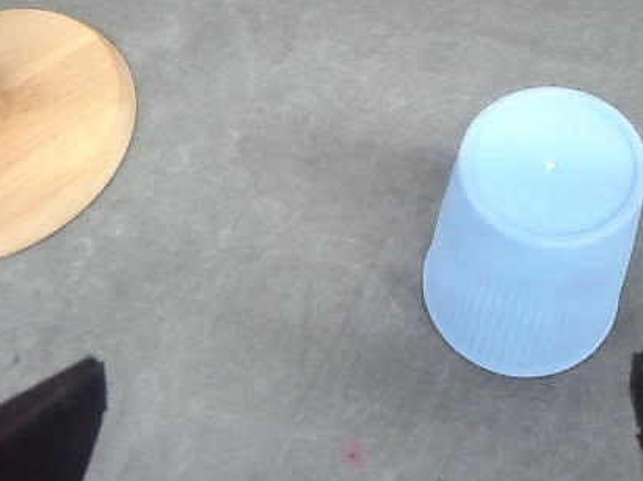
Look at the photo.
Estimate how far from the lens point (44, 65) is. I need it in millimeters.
385

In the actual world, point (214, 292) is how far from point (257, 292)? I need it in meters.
0.020

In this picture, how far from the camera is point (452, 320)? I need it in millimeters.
281

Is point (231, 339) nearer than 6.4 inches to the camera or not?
No.

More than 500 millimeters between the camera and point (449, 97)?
No.

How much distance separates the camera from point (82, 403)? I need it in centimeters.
10.2

